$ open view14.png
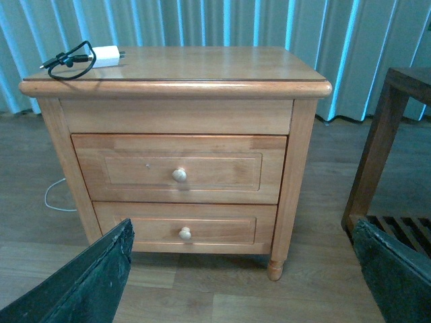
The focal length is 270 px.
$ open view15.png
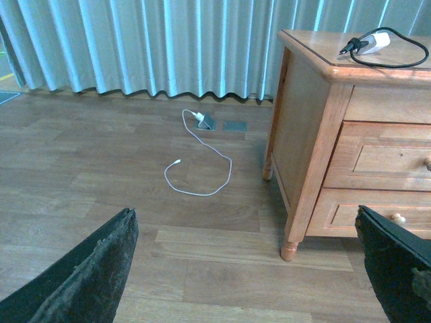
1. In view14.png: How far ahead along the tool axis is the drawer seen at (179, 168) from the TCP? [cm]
Roughly 34.0 centimetres
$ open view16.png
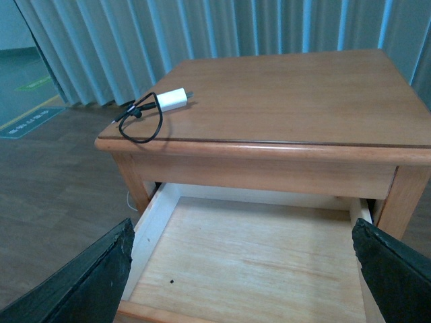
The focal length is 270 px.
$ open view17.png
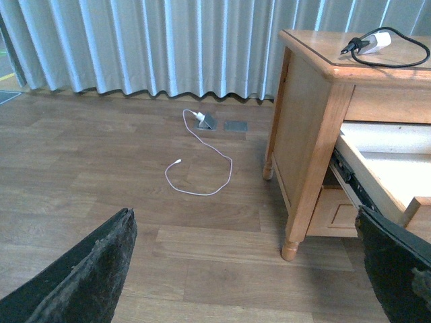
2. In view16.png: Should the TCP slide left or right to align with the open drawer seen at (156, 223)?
Left
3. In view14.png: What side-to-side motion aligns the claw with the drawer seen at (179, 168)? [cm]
7.5 centimetres left
